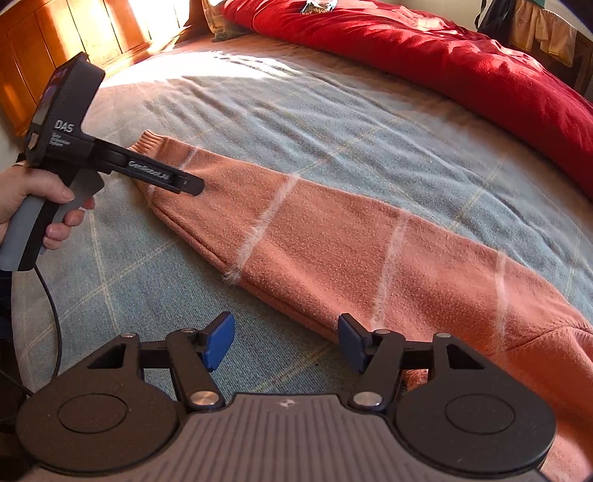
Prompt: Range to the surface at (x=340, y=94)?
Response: Close to 39.3 centimeters.

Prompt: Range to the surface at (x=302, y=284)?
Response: Close to 20.0 centimeters.

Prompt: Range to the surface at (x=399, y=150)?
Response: Close to 30.3 centimeters.

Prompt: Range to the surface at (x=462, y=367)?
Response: Close to 7.1 centimeters.

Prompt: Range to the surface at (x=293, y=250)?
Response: Close to 22.5 centimeters.

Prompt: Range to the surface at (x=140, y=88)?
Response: Close to 51.1 centimeters.

